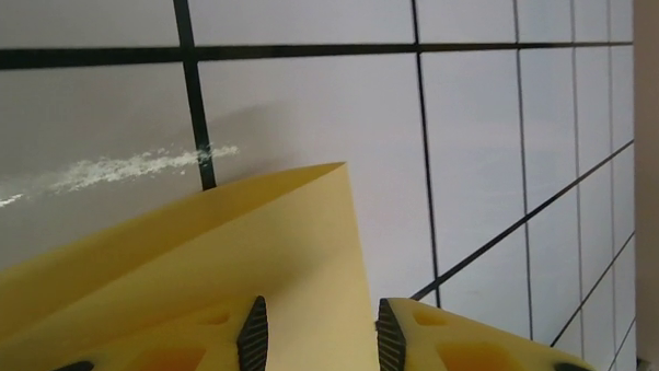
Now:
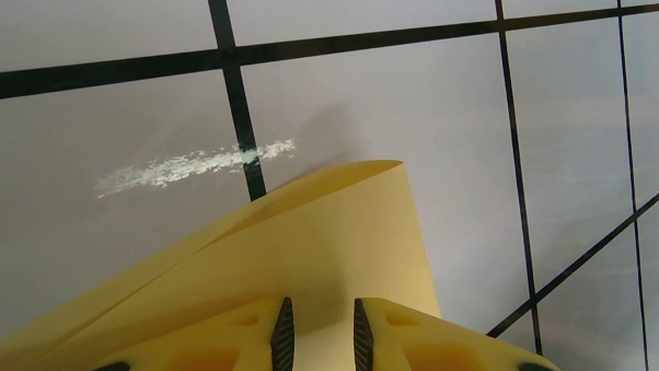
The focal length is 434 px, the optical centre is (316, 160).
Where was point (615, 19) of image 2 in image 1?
[514, 52]
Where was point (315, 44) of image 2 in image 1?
[263, 50]
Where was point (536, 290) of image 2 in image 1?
[440, 274]
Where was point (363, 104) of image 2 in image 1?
[301, 105]
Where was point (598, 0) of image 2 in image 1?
[500, 34]
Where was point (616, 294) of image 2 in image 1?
[507, 286]
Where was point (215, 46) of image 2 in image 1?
[177, 42]
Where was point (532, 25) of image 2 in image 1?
[445, 50]
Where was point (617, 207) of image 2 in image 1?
[510, 211]
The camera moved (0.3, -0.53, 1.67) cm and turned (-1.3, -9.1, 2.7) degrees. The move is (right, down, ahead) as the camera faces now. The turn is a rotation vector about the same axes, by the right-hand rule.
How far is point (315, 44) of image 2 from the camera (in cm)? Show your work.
In image 1: (263, 50)
Lens distortion: small
Corrected for the turn = (263, 50) rotated by (1.3, 9.1, -2.7) degrees = (327, 41)
Disparity in x = 327 - 315 = 12 px
Pixels from centre = 327 - 316 = 11 px
Depth = (focal length · move right - pixels from centre · move ahead) / disparity = (434 · 0.3 - 11 · 1.67) / 12 = (130.2 - 18.37) / 12 = 111.83 / 12 = 9.3 cm
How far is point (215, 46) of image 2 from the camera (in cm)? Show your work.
In image 1: (177, 42)
Lens distortion: small
Corrected for the turn = (177, 42) rotated by (1.3, 9.1, -2.7) degrees = (244, 41)
Disparity in x = 244 - 215 = 29 px
Pixels from centre = 244 - 316 = -72 px
Depth = (focal length · move right - pixels from centre · move ahead) / disparity = (434 · 0.3 - (-72) · 1.67) / 29 = (130.2 - (-120.24)) / 29 = 250.44 / 29 = 8.6 cm
